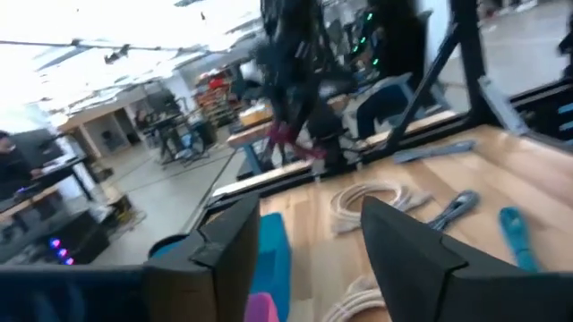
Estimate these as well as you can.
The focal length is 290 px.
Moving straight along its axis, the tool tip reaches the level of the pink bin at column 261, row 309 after 0.166 m.
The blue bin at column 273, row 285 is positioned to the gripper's left.
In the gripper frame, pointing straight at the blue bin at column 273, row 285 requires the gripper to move down.
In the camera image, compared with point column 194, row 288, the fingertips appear higher.
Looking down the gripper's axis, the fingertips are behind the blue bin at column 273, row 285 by 0.186 m.
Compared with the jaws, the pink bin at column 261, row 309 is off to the left.
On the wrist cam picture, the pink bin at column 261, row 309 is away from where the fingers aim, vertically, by 0.223 m down.
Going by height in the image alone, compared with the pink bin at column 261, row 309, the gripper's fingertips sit higher.
